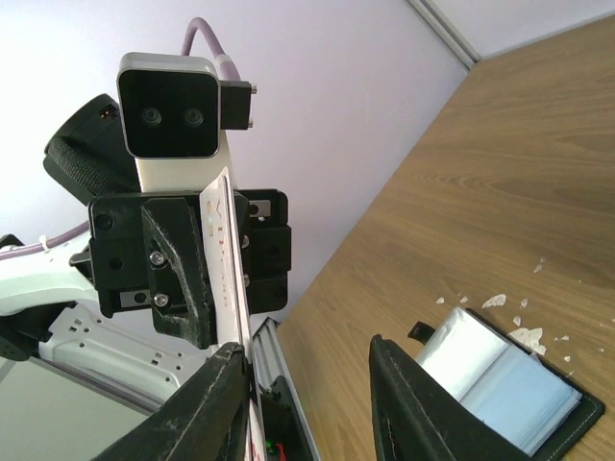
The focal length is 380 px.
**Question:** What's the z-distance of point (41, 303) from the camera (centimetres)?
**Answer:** 37.5 cm

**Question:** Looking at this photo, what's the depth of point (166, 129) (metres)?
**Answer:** 0.171 m

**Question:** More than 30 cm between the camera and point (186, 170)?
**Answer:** no

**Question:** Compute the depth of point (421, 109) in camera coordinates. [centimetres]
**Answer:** 81.4 cm

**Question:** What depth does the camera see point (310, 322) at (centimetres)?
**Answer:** 68.5 cm

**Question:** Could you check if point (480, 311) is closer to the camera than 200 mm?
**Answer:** no

